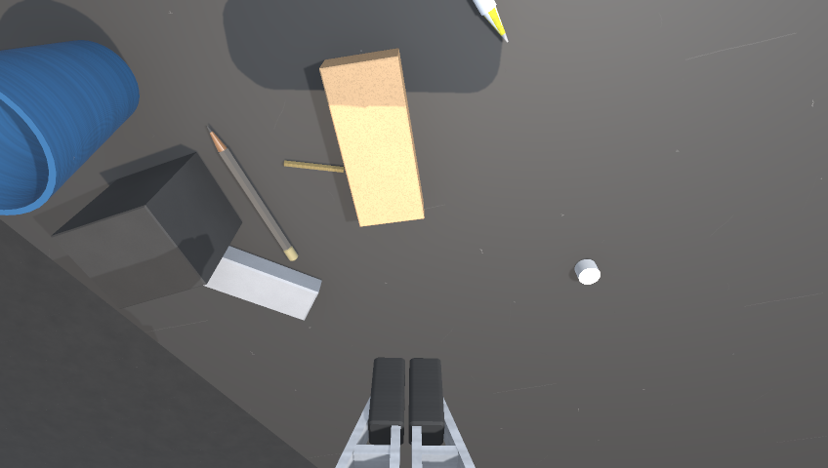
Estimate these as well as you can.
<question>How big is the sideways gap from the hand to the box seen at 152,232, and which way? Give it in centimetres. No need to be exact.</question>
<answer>Left by 14 centimetres</answer>
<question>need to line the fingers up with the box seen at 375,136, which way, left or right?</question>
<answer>Left</answer>
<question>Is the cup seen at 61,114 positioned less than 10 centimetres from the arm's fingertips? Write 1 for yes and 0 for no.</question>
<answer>0</answer>
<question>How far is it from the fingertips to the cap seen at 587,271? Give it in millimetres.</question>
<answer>268 millimetres</answer>
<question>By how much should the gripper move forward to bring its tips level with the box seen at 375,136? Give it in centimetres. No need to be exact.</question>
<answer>19 centimetres</answer>
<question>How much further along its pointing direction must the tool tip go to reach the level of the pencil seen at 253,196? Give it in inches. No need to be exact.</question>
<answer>8 inches</answer>
